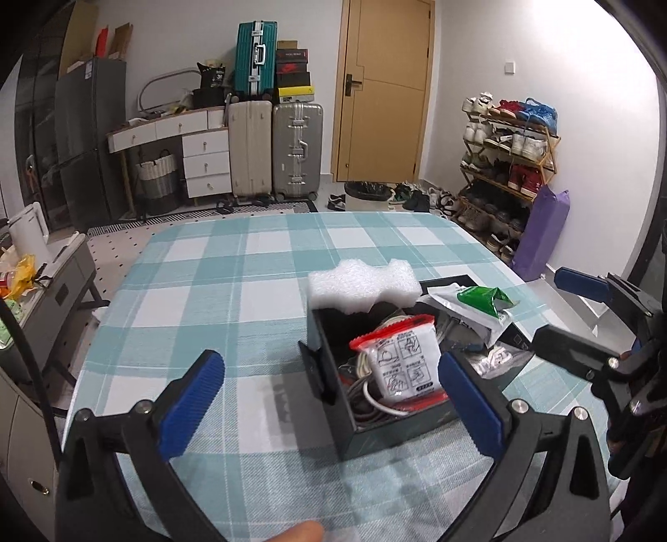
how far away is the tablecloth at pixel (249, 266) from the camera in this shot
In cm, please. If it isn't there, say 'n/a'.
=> approximately 35.8 centimeters
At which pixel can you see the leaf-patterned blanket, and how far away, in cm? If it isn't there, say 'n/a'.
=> n/a
